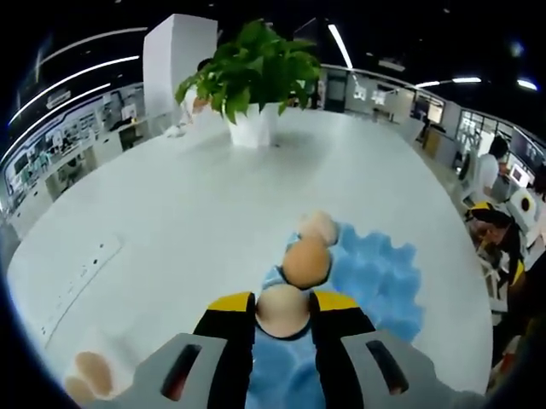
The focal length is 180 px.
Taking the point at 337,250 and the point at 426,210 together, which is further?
the point at 426,210

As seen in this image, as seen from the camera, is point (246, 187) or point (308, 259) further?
point (246, 187)

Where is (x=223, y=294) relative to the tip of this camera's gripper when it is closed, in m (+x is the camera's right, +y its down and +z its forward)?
(-0.053, 0.035, 0.035)

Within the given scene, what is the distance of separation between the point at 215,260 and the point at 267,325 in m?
0.117

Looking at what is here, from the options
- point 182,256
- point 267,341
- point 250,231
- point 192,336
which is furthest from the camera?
point 250,231

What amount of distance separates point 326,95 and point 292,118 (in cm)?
574.3

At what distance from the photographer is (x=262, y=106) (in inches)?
14.55

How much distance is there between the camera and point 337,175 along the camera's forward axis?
0.369 metres

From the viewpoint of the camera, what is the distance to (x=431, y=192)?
350mm

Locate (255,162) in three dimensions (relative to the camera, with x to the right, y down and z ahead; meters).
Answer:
(-0.055, -0.106, 0.405)

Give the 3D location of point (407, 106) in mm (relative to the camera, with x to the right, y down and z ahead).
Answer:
(4474, -3551, 4382)

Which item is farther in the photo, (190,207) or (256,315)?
(190,207)

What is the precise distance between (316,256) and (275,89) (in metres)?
0.389

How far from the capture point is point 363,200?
0.299 metres

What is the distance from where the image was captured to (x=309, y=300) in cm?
10.4

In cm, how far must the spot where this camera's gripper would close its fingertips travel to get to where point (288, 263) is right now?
2.2

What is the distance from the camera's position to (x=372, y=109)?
500.2 centimetres

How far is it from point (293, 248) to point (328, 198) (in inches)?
6.74

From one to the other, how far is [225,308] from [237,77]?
399mm

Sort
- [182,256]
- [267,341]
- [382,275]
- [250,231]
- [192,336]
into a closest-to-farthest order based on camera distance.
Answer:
[192,336], [267,341], [382,275], [182,256], [250,231]

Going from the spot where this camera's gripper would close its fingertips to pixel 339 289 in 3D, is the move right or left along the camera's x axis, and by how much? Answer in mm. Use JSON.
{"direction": "right", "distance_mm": 52}

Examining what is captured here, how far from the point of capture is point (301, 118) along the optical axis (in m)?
0.932

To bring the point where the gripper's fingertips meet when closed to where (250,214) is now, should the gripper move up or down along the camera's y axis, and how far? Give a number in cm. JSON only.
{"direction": "up", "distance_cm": 4.2}

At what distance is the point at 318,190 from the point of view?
317 millimetres

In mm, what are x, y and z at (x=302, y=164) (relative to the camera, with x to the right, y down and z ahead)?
(53, -100, 404)

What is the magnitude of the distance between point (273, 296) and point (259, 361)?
0.169ft

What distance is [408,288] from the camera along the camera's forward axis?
0.129 metres
